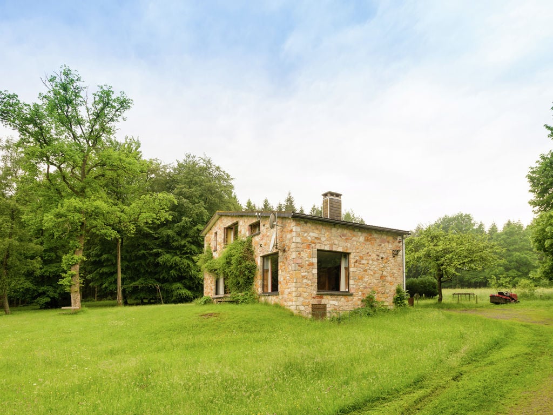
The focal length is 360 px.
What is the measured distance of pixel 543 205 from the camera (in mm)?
22328

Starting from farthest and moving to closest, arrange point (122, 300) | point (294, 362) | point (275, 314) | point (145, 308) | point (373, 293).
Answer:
point (122, 300), point (145, 308), point (373, 293), point (275, 314), point (294, 362)

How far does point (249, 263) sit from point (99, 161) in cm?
1536

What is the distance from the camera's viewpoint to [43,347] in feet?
37.7

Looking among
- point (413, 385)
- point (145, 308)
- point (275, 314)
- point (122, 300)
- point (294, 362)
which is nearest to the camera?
point (413, 385)

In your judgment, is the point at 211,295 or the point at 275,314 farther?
the point at 211,295

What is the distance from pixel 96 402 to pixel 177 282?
28479 millimetres

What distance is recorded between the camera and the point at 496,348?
9367 millimetres

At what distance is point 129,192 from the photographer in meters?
32.6

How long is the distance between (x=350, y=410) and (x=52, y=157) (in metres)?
26.7

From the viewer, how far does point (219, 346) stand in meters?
10.9

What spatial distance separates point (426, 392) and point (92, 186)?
87.2 feet

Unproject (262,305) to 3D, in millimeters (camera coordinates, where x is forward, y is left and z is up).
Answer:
(17219, 666, -4739)

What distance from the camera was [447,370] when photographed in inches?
289

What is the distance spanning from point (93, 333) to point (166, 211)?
21992 mm

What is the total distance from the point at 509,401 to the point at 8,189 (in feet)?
129

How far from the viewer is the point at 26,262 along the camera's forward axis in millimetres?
26250

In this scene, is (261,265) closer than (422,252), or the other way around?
(261,265)

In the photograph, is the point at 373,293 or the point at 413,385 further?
the point at 373,293

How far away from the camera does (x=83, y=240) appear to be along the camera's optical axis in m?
26.0

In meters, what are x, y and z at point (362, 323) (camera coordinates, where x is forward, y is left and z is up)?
(14.54, -3.52, -4.73)

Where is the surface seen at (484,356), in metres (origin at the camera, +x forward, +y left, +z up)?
(8.48, -4.96, -3.55)

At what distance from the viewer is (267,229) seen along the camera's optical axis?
1856 cm
